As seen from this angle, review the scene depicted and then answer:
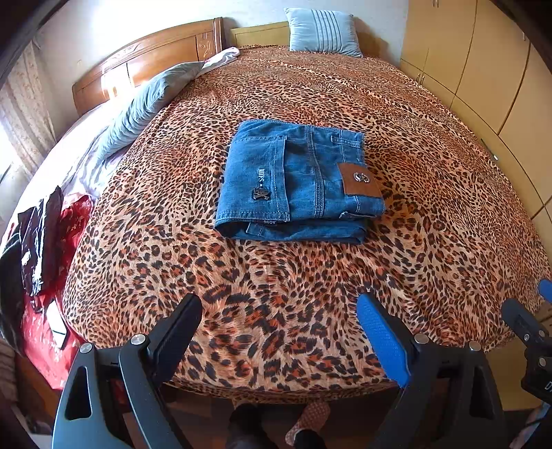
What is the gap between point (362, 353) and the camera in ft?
0.679

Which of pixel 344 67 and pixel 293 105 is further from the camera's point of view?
pixel 344 67

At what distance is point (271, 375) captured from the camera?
0.665 ft

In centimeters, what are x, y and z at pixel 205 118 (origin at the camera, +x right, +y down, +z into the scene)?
(-18.6, -30.2, 47.9)

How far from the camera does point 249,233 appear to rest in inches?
10.96

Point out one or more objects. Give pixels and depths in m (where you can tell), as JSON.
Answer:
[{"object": "wooden headboard", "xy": [148, 58]}, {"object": "light blue striped pillow", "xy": [322, 33]}, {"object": "grey pillow", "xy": [145, 107], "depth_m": 0.551}, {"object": "leopard-print bed cover", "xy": [276, 294], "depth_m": 0.251}]

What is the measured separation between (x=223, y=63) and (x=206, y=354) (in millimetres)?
1226

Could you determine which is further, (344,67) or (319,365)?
(344,67)

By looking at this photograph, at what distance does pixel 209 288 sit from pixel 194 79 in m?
0.899

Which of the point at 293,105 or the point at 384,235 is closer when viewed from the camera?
the point at 384,235

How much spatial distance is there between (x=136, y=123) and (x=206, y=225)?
655mm

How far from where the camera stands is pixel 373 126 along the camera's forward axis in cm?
44.3

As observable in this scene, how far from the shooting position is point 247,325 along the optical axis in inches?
9.19

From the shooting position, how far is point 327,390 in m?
0.195

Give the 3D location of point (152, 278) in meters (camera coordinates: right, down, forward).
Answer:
(-0.176, 0.062, 0.265)

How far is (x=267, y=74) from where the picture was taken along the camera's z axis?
65.8cm

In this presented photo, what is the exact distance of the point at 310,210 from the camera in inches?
9.97

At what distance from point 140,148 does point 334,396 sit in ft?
2.106
